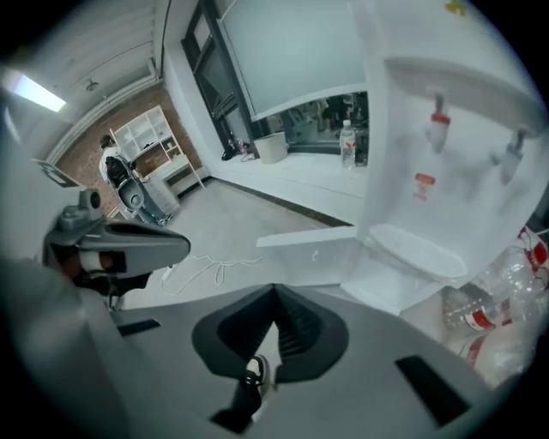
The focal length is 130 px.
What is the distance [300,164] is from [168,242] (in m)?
0.85

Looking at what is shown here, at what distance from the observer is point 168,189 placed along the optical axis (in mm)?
1869

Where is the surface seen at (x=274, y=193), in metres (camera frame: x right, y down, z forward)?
(-0.020, -0.248, 1.140)

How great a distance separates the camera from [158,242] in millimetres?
97

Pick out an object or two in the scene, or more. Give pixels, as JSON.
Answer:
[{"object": "drip tray", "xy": [420, 249]}, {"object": "door", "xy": [309, 249]}]

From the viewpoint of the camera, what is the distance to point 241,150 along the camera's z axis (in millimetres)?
1472

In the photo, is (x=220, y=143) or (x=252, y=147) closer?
(x=252, y=147)

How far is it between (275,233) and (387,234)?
0.77 meters

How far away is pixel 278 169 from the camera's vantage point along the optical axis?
0.89 metres

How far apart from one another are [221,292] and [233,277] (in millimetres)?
122

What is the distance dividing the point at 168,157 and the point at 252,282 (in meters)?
2.81

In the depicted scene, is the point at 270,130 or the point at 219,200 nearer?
the point at 270,130

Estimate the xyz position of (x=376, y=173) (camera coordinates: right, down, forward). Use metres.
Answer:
(0.160, -0.076, 0.170)

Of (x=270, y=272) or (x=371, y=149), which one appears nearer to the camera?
(x=371, y=149)

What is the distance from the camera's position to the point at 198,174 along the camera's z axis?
100.48 inches

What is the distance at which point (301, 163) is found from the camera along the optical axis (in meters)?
0.82

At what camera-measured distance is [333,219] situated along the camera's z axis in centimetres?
79.2

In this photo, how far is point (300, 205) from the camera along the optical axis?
965mm
